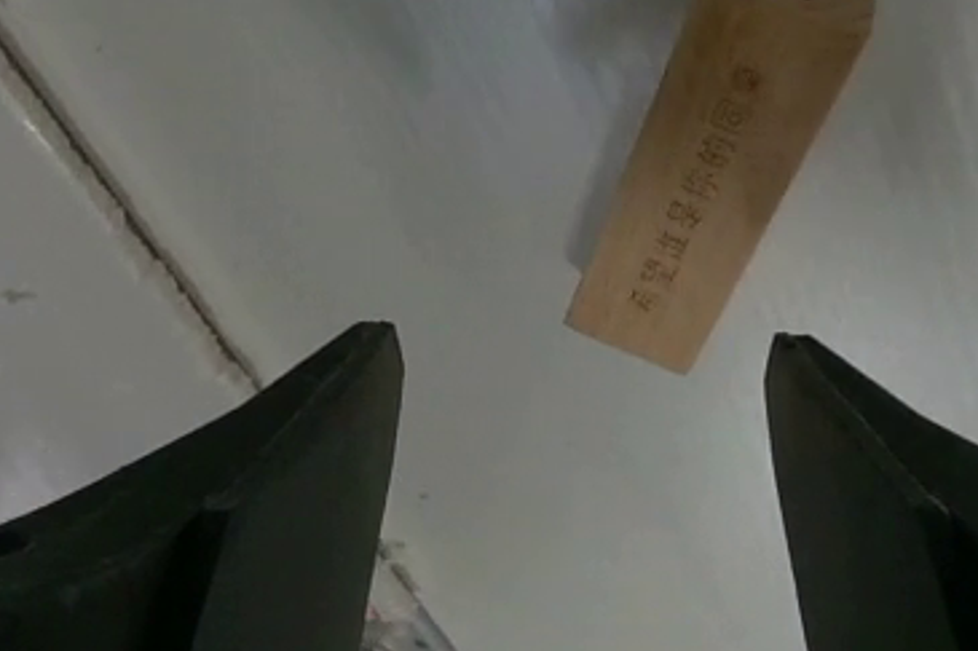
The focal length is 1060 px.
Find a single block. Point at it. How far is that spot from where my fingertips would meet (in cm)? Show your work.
Where the fingertips would meet: pixel (572, 362), depth ~ 14.9 cm
Single block: pixel (722, 156), depth ~ 16.2 cm
Ahead = object depth - fingertip depth = 16.2 - 14.9 = 1.3 cm
Right of the fingertips ~ 2.3 cm
Down from the fingertips ~ -2.9 cm
Total distance = sqrt(ahead**2 + right**2 + down**2) = sqrt(1.3**2 + 2.3**2 + (-2.9)**2) = 3.9 cm
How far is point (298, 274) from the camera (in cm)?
22.2
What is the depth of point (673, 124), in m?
0.161
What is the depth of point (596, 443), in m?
0.228
